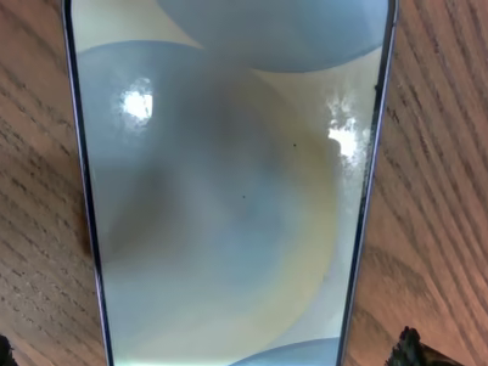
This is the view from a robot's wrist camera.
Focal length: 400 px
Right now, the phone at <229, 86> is 0.069 m from the gripper tips.
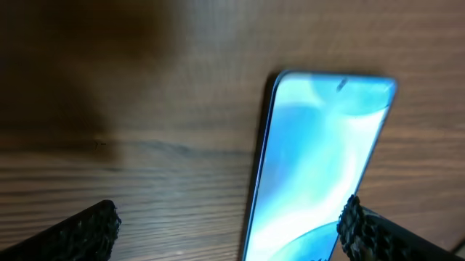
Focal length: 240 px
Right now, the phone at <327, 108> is 0.077 m from the gripper tips.
